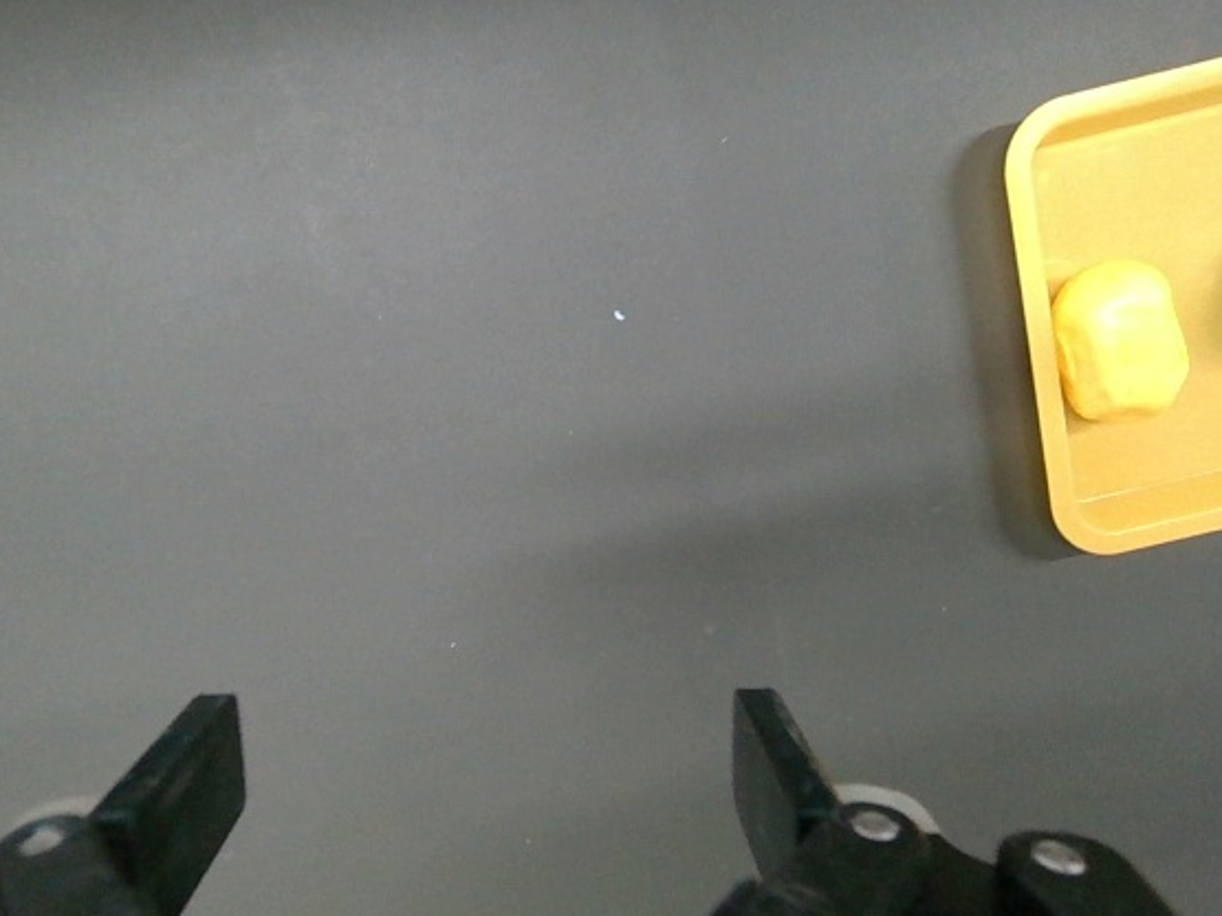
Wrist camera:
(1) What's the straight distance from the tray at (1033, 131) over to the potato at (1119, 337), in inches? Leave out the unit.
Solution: 4.7
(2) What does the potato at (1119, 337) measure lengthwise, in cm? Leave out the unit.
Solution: 8.5
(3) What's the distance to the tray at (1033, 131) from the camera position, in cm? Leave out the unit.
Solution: 45.3
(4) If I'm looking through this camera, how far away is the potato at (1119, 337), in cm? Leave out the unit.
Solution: 45.2
